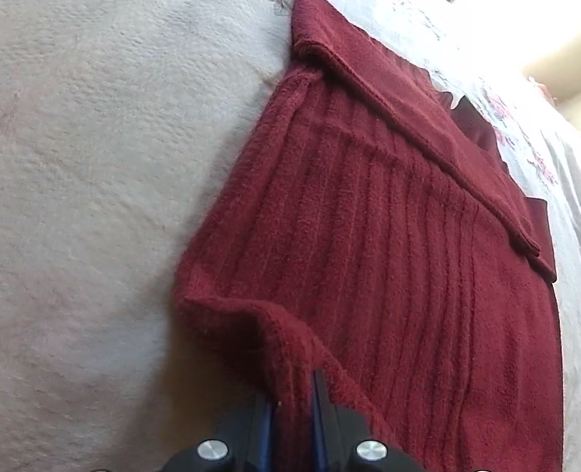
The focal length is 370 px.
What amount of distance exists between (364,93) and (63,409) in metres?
0.313

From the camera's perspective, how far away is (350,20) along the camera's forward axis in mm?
467

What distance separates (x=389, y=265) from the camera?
0.236m

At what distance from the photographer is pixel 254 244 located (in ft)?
0.611

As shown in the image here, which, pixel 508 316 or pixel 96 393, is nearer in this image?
pixel 96 393

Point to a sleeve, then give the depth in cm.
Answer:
(408, 97), 36.7 cm

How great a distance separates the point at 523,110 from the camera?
1.006 m

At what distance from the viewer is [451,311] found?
263 mm

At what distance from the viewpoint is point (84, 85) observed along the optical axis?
16.1 cm

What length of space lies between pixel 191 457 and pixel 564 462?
546 mm

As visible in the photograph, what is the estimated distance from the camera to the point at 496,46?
5.285ft

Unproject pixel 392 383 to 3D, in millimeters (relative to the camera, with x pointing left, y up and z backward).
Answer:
(-63, -89, -206)

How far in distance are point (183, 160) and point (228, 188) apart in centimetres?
2.9

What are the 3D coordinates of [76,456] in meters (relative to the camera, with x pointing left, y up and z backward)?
(0.082, -0.079, -0.102)

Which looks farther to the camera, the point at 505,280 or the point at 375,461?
the point at 505,280

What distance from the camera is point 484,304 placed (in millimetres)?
305

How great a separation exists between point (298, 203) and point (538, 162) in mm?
864

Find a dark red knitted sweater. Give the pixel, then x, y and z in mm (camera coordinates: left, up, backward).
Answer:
[383, 258], at (-61, -14, -237)

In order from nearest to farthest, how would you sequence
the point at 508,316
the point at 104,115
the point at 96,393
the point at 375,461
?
the point at 375,461 → the point at 96,393 → the point at 104,115 → the point at 508,316
